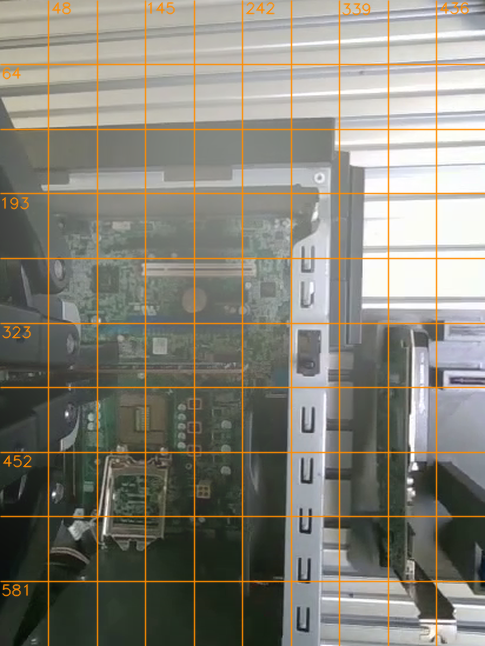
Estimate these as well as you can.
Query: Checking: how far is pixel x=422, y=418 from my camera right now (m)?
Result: 0.285 m.
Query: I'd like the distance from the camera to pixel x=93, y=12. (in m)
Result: 0.385 m.
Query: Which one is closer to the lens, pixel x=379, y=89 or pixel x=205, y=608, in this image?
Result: Pixel x=205, y=608.
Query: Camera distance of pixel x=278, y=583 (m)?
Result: 0.301 m.
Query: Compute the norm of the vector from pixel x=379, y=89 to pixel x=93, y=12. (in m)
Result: 0.243 m.
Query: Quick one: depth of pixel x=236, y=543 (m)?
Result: 0.362 m.
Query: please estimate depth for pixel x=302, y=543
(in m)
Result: 0.199 m.
